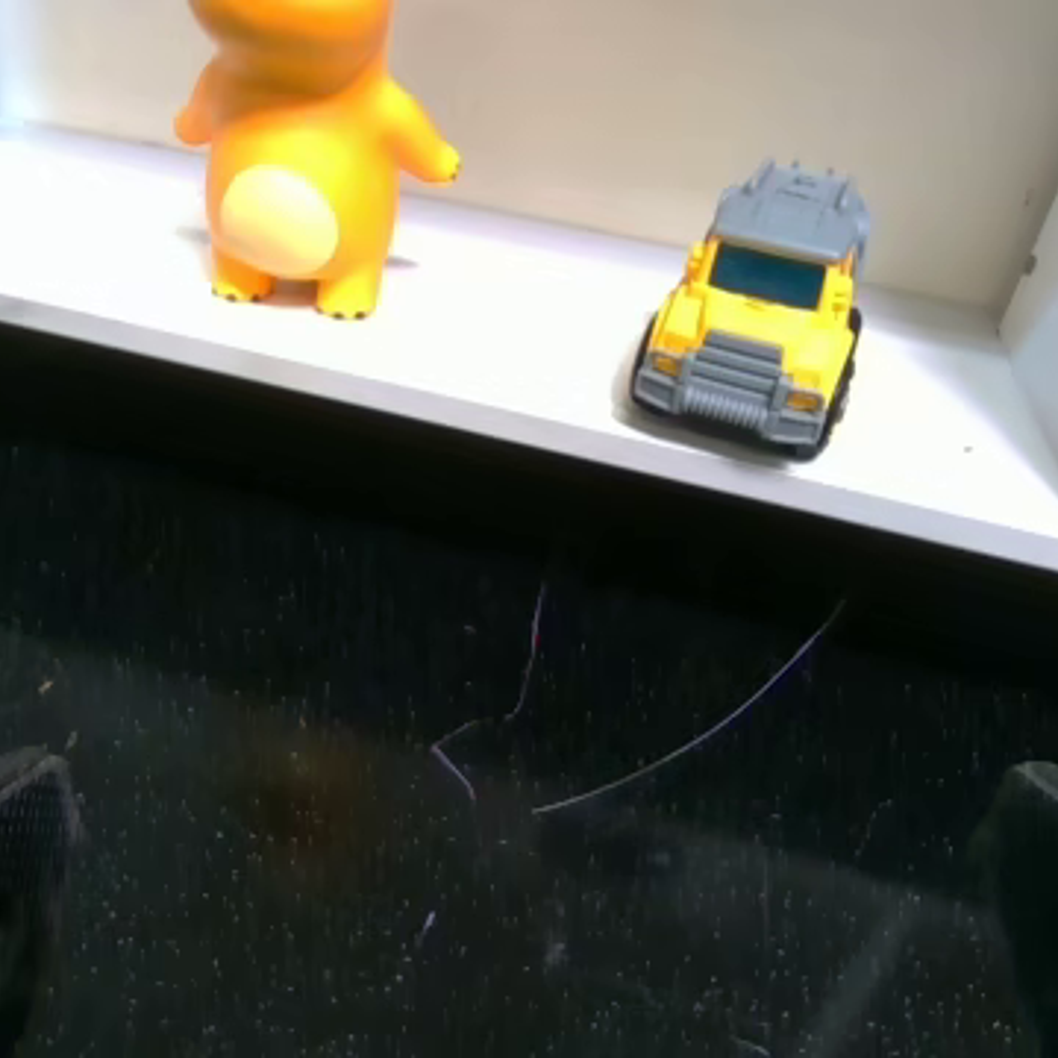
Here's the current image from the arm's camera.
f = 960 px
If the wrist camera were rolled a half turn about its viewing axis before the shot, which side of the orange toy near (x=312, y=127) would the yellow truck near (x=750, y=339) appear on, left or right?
left
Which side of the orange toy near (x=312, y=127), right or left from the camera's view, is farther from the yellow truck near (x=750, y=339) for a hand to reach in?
left
